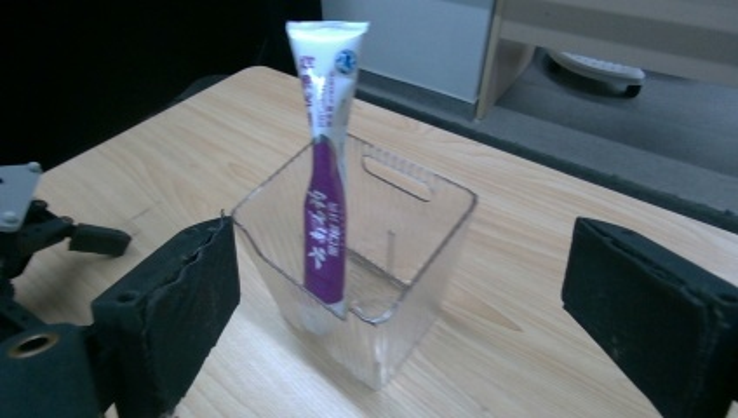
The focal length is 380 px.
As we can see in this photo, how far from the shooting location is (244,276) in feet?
1.023

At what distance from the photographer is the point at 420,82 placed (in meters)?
1.500

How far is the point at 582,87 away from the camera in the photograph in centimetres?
157.8

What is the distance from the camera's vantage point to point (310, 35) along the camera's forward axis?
0.205m

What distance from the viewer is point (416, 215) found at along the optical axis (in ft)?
0.793

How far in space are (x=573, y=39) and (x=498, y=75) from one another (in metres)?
0.327

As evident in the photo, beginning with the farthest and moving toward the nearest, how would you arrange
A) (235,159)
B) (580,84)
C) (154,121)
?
(580,84)
(154,121)
(235,159)

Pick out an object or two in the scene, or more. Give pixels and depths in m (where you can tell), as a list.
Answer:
- leaning purple-and-white squeeze tube (326, 216): 0.233 m
- clear square plastic bin (366, 262)

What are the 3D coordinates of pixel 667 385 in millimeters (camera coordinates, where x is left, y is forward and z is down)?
(-52, 65, 31)

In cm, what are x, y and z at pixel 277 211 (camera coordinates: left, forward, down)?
(5.8, 24.1, 0.2)

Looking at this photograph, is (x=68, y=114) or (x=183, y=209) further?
(x=68, y=114)

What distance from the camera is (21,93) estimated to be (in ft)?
3.573

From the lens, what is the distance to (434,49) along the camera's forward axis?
1.380m

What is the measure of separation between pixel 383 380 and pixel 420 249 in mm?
86

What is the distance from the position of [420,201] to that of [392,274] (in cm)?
8.9

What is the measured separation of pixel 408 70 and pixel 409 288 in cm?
145.2

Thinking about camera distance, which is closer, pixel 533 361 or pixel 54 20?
pixel 533 361

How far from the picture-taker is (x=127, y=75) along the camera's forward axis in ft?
4.289
